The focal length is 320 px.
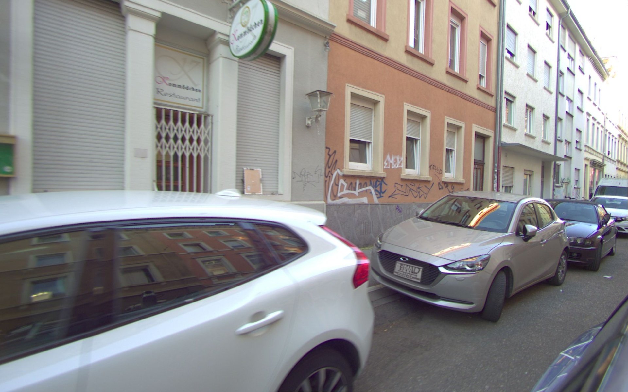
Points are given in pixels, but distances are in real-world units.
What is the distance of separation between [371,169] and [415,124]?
8.58 feet

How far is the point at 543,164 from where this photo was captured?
16856 mm

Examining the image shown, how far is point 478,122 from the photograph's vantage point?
11.6 meters

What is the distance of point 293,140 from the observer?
634cm

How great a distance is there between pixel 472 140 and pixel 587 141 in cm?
1925

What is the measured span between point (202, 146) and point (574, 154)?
25.2 m

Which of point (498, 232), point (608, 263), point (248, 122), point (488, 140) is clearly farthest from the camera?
point (488, 140)

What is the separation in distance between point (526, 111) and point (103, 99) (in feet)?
61.5

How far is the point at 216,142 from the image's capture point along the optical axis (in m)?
5.43

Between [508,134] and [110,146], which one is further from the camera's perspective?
[508,134]

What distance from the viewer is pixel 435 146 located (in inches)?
385

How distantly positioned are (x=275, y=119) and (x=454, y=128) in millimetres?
7347

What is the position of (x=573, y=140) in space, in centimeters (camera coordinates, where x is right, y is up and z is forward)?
(1752, 330, 2160)

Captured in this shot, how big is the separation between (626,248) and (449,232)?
28.6 feet

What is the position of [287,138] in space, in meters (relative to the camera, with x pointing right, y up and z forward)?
(-0.43, 1.00, 6.23)

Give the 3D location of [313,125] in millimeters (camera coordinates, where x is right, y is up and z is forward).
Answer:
(73, 1311, 6597)

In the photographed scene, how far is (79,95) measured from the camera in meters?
4.24

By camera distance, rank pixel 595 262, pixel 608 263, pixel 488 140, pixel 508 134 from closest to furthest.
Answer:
pixel 595 262 < pixel 608 263 < pixel 488 140 < pixel 508 134

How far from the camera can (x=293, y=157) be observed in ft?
20.8

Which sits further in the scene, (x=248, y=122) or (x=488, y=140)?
(x=488, y=140)

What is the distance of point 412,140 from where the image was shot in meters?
9.91

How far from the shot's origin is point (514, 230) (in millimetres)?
4229

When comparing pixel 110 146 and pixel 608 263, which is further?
pixel 608 263
